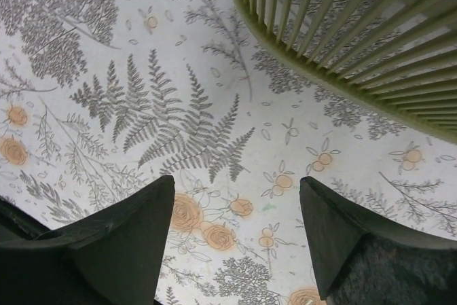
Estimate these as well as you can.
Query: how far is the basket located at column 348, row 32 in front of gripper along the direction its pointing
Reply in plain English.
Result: Close to 9.6 cm.
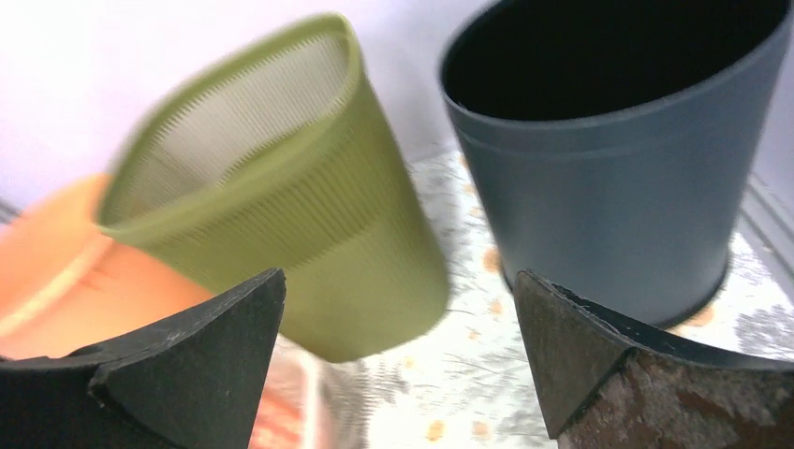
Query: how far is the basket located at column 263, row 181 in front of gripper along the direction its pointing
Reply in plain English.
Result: Close to 11.3 cm.
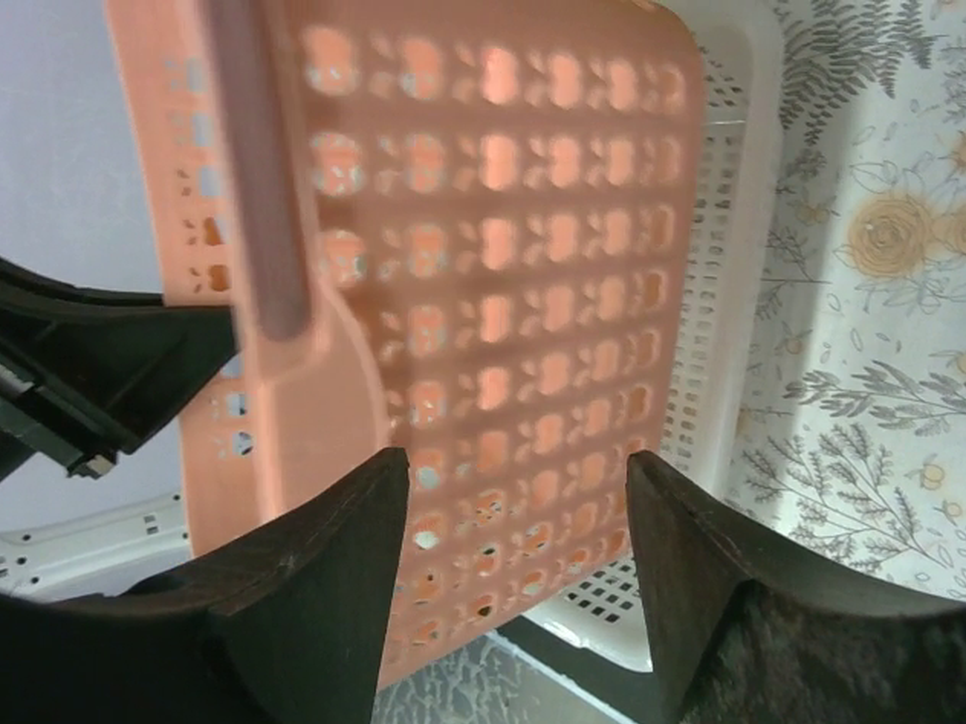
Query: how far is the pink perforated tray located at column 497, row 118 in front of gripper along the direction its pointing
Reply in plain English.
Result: Close to 7.9 cm.
